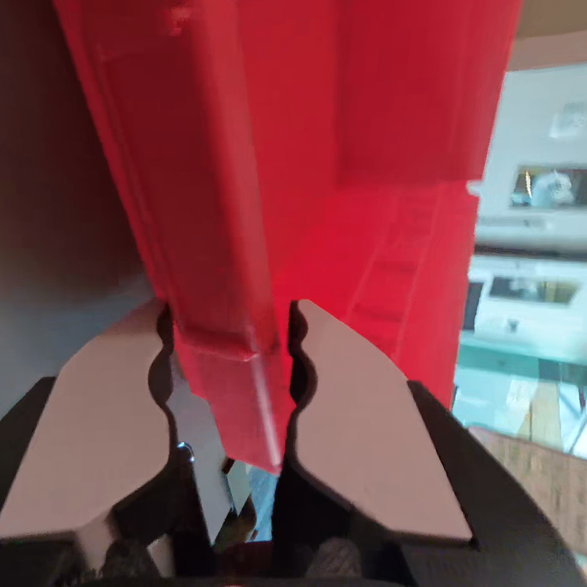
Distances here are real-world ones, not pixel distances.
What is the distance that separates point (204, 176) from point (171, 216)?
0.049 ft

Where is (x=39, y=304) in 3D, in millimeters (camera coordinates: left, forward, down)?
(68, 100, 3)

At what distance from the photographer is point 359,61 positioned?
10.96 inches

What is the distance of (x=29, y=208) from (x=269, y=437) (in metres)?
0.099

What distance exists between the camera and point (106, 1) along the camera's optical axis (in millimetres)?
74

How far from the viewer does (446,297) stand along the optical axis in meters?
0.212

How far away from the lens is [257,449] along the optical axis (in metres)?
0.141

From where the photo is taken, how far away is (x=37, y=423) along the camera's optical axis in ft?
0.235

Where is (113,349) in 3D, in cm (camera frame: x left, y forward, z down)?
(4.5, 9.5, 1.4)

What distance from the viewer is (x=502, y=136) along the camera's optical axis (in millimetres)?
4446

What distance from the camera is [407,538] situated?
0.205ft

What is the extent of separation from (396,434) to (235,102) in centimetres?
7.3

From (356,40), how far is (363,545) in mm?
286

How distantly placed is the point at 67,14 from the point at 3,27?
2.2 centimetres

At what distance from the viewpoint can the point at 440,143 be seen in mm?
294

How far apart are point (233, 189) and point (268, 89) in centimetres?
12.0

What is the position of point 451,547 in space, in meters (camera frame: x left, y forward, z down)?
(-0.023, 0.062, 0.038)

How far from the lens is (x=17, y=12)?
3.53 inches
